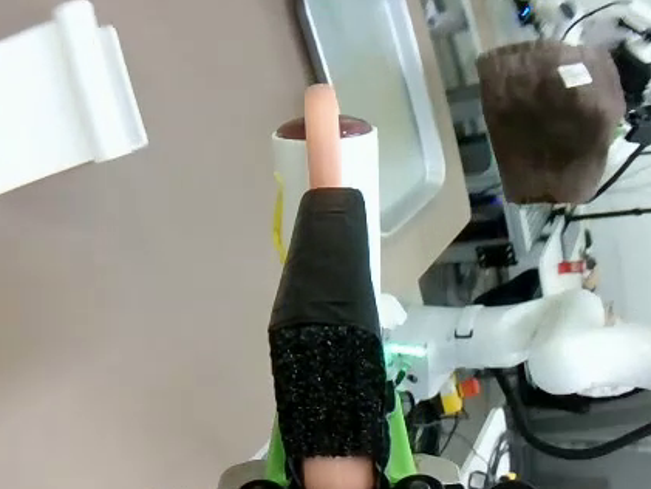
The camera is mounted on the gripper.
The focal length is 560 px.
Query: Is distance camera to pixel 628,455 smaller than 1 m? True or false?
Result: False
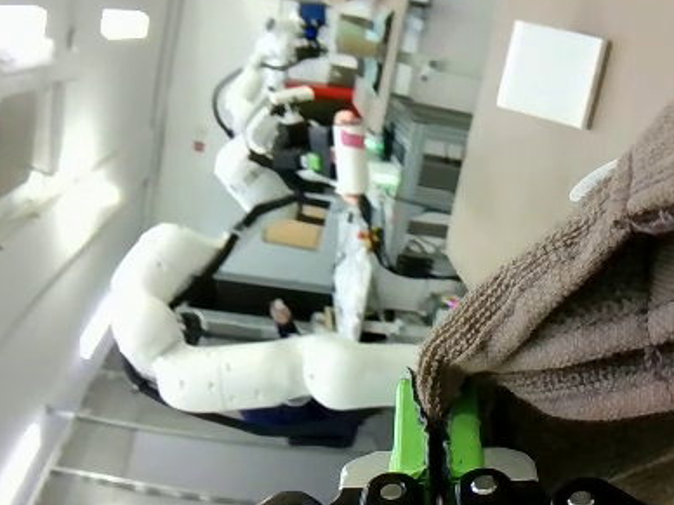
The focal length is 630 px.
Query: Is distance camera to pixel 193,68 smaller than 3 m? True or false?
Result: False
